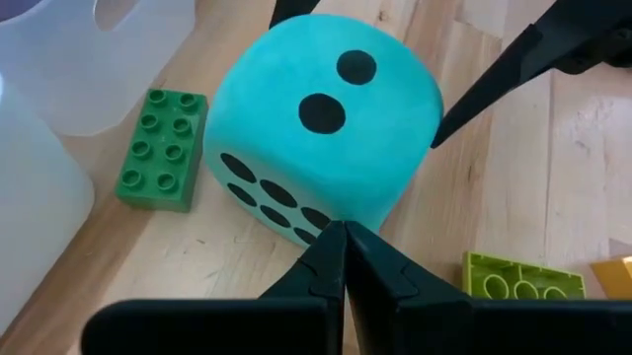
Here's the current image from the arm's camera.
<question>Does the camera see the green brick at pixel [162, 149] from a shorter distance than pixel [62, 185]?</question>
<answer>no</answer>
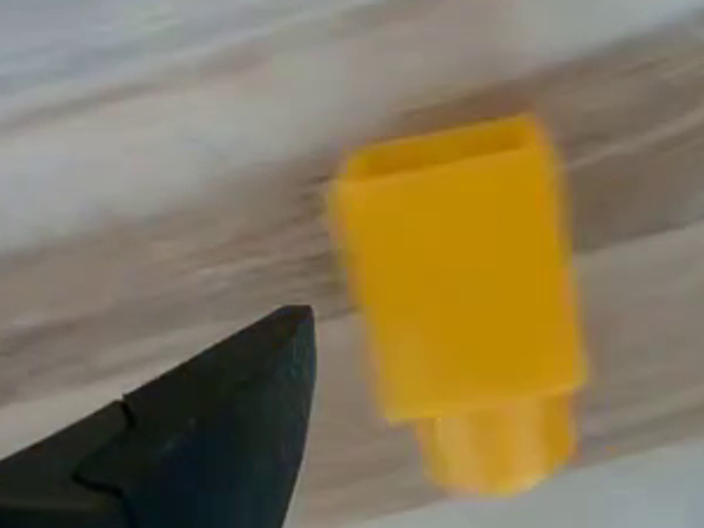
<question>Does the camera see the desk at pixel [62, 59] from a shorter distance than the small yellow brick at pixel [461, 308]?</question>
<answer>no</answer>
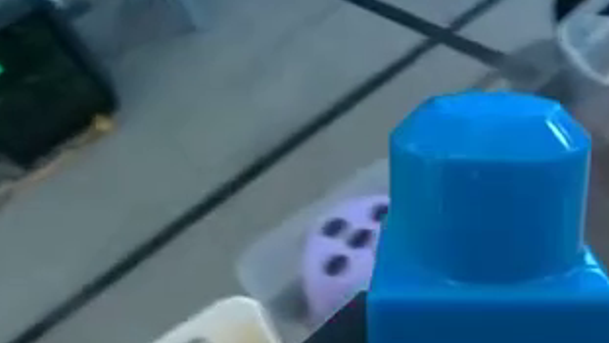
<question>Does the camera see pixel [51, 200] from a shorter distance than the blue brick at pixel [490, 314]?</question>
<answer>no</answer>
